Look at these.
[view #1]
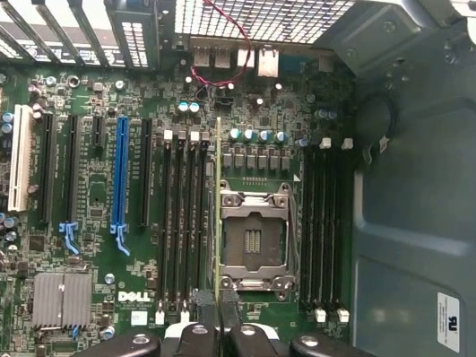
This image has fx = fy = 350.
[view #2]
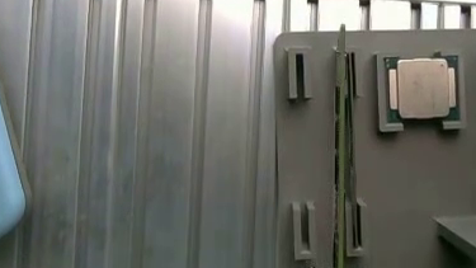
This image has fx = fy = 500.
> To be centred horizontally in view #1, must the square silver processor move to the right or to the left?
Right.
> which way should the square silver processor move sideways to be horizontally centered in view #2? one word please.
Left.
